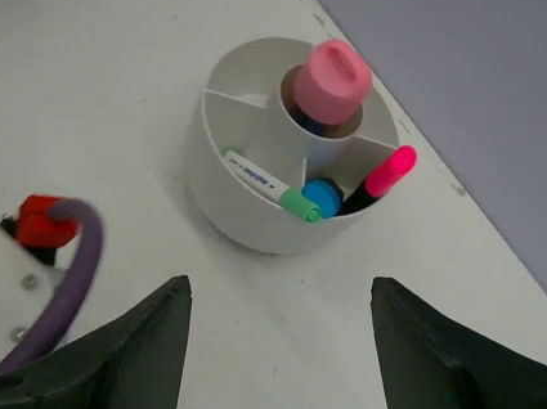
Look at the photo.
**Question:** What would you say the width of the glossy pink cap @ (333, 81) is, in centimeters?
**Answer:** 4.0

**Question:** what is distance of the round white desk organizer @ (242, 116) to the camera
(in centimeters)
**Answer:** 33.9

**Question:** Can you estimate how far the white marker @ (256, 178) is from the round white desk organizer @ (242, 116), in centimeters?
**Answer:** 4.3

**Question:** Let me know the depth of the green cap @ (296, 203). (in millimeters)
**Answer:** 300

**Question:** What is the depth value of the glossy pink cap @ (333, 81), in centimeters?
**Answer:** 29.1

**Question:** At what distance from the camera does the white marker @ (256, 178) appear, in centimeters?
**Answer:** 33.6

